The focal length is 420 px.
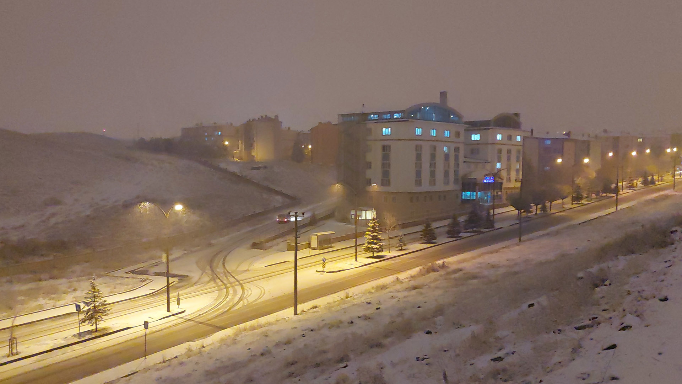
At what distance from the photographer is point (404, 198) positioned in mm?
59438

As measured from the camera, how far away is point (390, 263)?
37.2 meters

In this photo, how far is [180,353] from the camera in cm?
1844

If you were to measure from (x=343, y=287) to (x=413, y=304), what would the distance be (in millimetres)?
10588

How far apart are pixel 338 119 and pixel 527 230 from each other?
33.3 meters

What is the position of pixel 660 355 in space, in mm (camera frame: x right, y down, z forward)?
(5741, 2936, 7570)

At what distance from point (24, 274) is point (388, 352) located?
33604 mm

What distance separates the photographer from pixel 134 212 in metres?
53.9

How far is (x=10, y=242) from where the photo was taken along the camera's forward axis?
41.3m

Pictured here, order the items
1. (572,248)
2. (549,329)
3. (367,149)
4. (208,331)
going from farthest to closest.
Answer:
(367,149)
(572,248)
(208,331)
(549,329)

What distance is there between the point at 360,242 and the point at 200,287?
68.7 ft

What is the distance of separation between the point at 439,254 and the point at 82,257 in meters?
32.8

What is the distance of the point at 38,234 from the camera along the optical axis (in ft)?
148

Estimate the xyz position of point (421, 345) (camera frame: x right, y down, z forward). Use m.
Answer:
(2.39, 4.57, 12.55)

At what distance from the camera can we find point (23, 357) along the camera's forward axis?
18406 millimetres

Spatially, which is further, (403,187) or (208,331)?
(403,187)

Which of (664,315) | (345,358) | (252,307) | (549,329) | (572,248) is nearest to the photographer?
(664,315)

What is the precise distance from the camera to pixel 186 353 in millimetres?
17281

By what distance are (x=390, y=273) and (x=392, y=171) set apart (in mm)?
28473

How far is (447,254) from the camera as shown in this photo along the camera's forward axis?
39.7 meters

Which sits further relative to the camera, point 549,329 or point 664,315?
point 549,329

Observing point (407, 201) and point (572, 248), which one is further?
point (407, 201)

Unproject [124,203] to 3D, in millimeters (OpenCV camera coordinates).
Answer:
(-29145, 1506, 56656)
